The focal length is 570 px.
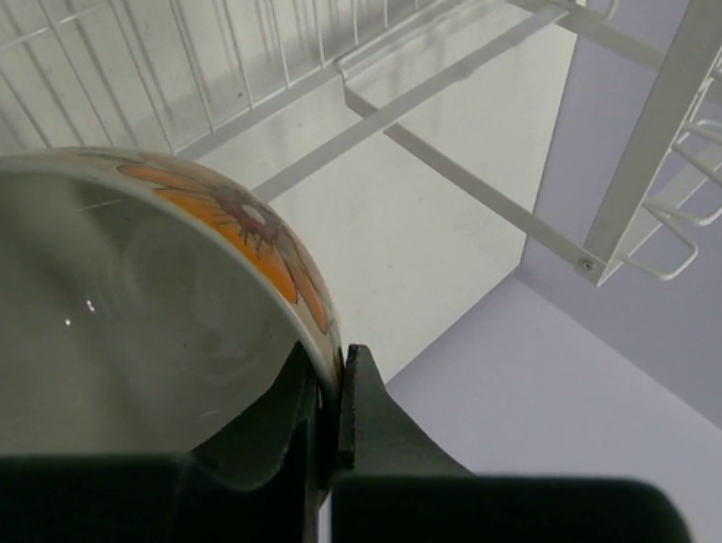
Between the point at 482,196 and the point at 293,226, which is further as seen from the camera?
the point at 293,226

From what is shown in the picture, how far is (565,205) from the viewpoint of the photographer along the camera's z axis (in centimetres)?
83.3

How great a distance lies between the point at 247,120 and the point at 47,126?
12.5cm

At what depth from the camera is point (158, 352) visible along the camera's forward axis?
0.179 m

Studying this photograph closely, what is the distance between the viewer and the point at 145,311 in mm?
176

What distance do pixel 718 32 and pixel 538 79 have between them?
0.509 m

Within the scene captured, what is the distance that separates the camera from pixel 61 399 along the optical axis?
16.7cm

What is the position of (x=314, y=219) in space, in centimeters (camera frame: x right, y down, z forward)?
(-4.1, -4.6, 51.0)

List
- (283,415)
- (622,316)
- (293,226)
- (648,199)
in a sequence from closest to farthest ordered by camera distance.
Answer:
(283,415) → (648,199) → (293,226) → (622,316)

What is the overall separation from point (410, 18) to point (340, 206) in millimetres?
197

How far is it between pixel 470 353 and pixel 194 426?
821 mm

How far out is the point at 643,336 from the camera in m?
0.864

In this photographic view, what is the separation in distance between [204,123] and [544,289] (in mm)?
767

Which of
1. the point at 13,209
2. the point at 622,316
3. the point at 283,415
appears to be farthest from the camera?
the point at 622,316

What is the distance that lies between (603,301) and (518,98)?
1.331 feet

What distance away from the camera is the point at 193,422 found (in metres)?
0.179

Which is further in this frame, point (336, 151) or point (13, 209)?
point (336, 151)

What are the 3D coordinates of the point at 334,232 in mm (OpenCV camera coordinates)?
(-25, -37, 545)

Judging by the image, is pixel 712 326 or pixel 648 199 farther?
pixel 712 326

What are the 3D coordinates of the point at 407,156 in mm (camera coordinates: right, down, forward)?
(45, -110, 554)

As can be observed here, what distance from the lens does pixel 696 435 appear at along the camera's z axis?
0.855 meters

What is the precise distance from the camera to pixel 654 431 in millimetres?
865

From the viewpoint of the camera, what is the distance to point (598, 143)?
0.719m
